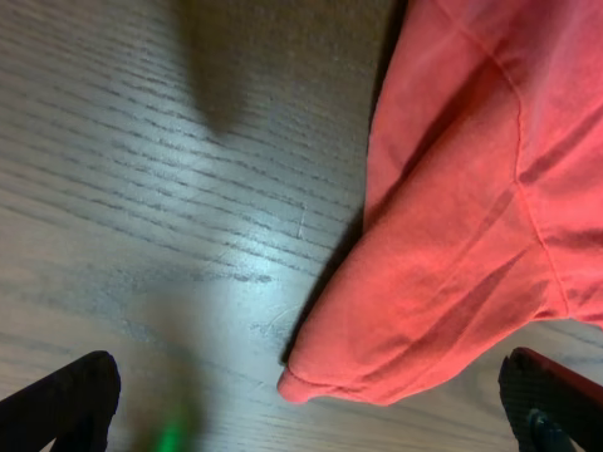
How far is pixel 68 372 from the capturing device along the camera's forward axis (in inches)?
3.13

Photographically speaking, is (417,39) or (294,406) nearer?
(417,39)

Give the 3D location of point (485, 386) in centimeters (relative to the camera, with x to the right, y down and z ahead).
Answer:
(11.0, 9.6, 24.1)

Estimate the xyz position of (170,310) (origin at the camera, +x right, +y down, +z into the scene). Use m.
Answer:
(-0.062, 0.040, 0.195)

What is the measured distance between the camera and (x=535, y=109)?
15.4cm

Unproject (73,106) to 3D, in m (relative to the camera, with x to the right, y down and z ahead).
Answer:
(-0.080, -0.042, 0.144)

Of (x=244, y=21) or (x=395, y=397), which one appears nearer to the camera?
(x=244, y=21)

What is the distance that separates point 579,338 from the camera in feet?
0.736

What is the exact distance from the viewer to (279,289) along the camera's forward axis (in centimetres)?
19.2

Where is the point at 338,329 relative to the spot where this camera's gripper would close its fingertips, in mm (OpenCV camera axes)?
(16, 15, 95)

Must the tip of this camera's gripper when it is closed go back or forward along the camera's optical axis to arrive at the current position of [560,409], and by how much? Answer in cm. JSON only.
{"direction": "back", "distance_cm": 2.2}

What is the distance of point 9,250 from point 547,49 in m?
0.225

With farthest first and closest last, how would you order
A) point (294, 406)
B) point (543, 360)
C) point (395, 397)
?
1. point (294, 406)
2. point (395, 397)
3. point (543, 360)

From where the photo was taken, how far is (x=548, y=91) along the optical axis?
151 mm

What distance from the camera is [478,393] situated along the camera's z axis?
244mm

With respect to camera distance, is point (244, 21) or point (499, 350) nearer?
point (244, 21)

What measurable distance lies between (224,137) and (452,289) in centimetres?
12.3

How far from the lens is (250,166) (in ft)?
0.524

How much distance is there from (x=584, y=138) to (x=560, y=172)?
1.6 centimetres

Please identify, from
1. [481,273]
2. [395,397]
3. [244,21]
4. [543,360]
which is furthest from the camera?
[395,397]

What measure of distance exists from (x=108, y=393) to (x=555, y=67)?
0.176 metres

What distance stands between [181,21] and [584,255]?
0.199m

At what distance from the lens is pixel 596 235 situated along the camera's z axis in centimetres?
18.5

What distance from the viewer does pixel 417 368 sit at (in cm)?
20.5

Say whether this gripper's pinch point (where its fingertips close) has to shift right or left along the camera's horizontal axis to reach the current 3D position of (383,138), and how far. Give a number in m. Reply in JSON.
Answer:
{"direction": "right", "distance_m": 0.031}

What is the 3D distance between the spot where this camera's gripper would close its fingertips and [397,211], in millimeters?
92

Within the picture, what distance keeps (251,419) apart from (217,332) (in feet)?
0.245
